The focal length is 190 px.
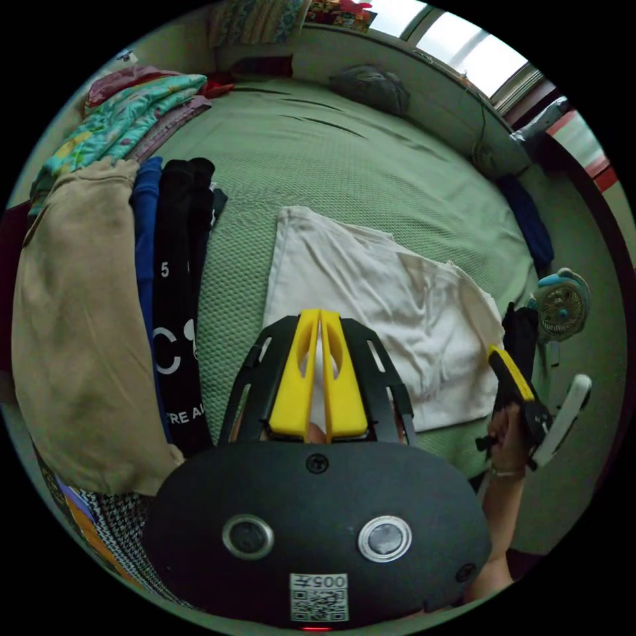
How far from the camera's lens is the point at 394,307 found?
30.9cm

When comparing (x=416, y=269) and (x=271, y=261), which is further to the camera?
(x=416, y=269)

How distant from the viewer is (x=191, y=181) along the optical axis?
0.487ft

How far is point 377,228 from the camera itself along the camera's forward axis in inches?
13.96

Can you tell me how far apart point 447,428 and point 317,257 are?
0.458 metres

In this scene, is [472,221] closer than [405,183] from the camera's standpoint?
No

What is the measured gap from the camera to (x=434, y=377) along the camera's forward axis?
0.318 meters

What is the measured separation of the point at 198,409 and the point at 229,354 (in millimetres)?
88

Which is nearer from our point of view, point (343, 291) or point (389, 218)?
point (343, 291)

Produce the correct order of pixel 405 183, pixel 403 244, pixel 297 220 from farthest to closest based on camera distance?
1. pixel 405 183
2. pixel 403 244
3. pixel 297 220

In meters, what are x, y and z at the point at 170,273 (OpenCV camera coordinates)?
(-0.153, -0.050, 0.149)

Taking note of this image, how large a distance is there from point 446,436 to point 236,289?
0.523m

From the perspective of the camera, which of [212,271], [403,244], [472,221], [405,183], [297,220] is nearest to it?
[212,271]

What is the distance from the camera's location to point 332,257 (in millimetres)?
305

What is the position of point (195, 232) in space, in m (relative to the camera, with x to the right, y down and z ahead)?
(-0.146, -0.105, 0.173)

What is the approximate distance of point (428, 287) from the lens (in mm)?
340

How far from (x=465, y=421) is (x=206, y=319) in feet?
1.920

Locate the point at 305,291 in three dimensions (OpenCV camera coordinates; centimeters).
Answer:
(-2.4, -4.8, 28.5)

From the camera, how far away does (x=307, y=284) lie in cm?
28.8

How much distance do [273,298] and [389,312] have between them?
19.3cm

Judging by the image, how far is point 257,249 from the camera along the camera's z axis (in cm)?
28.0

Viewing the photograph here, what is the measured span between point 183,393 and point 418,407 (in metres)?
0.381

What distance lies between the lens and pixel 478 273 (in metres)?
0.437
